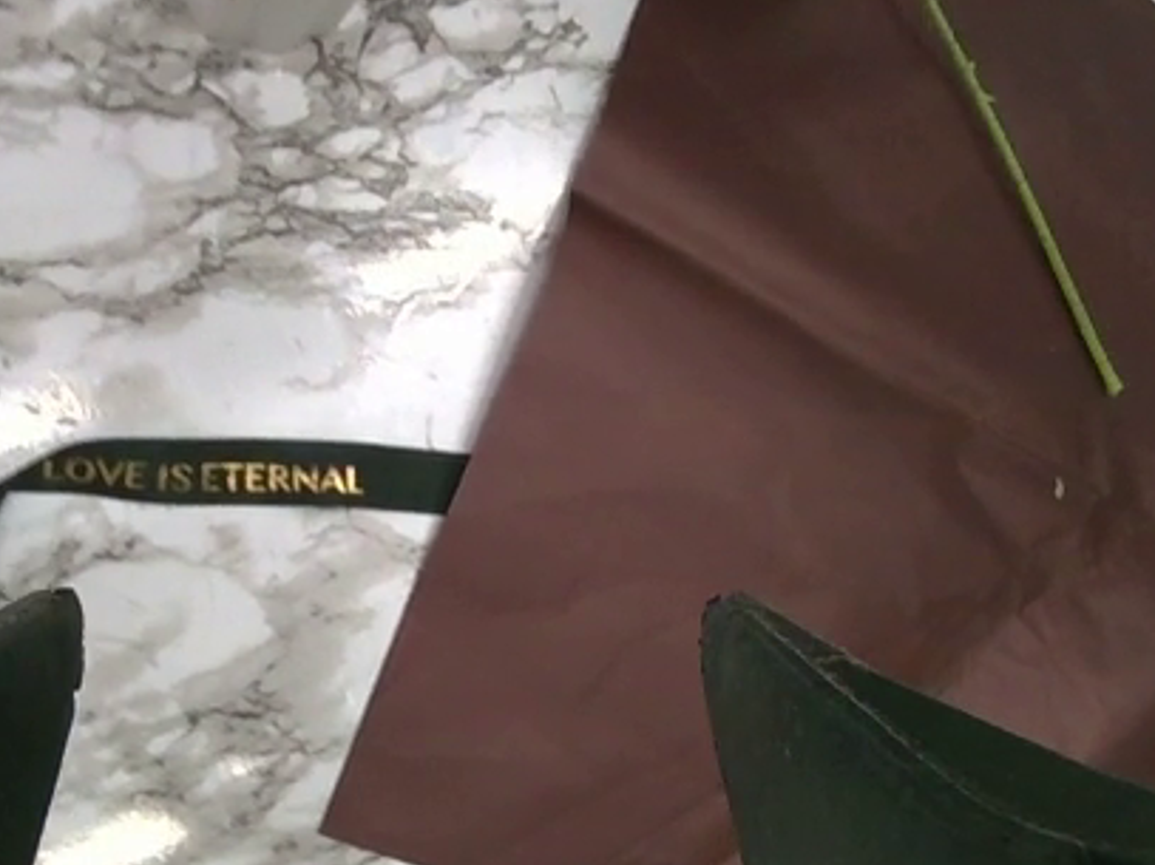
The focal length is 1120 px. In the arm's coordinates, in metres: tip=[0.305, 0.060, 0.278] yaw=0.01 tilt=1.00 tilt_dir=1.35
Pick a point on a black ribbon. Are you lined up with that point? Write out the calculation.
Black ribbon: pixel (177, 472)
Going straight down, the gripper lands at: (165, 592)
Gap right in the image: about 0.002 m
Gap up in the image: about 0.042 m
Image right, in the arm's axes = (cos(yaw), sin(yaw)) = (cos(0.01), sin(0.01)) = (1.000, 0.010)
Image up, in the arm's axes = (-sin(yaw), cos(yaw)) = (-0.010, 1.000)
Move = gap right * image right + gap up * image up = 0.002 * (1.000, 0.010) + 0.042 * (-0.010, 1.000) = (0.002, 0.042) m
Goal = tip + move = (0.305, 0.060) + (0.002, 0.042) = (0.307, 0.102) m
Length of the move = sqrt(0.002^2 + 0.042^2) = 0.042 m
Lined up (within 0.02 m)? 0.042 >= 0.02, so no
